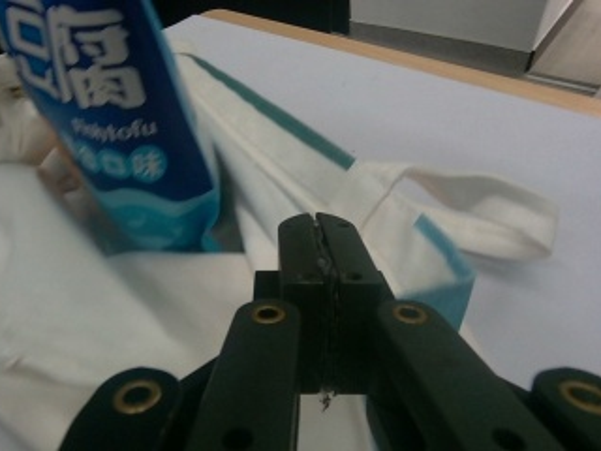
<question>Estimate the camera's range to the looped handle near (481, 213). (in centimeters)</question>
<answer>About 22.3 centimeters from the camera.</answer>
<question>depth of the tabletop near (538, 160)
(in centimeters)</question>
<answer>Roughly 29.2 centimeters.</answer>
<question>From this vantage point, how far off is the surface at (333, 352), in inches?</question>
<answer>It's about 3.2 inches away.</answer>
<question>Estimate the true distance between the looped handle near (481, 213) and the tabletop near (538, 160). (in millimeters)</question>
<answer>Approximately 105 millimeters.</answer>
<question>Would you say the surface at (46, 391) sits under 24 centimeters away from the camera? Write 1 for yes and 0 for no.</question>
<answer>1</answer>
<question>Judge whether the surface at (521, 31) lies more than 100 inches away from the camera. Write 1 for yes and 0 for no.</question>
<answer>0</answer>
